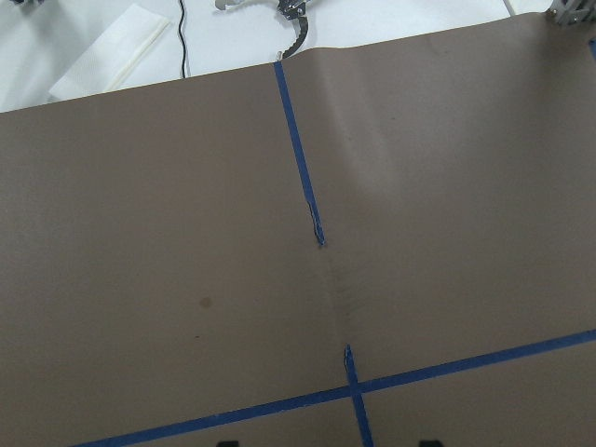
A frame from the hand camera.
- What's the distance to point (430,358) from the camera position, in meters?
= 0.427
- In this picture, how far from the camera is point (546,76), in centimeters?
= 53.5
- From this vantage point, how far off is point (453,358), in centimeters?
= 42.6
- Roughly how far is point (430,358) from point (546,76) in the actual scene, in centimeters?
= 37.7
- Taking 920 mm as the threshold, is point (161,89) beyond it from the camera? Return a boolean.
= False
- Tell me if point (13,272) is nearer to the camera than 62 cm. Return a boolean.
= True
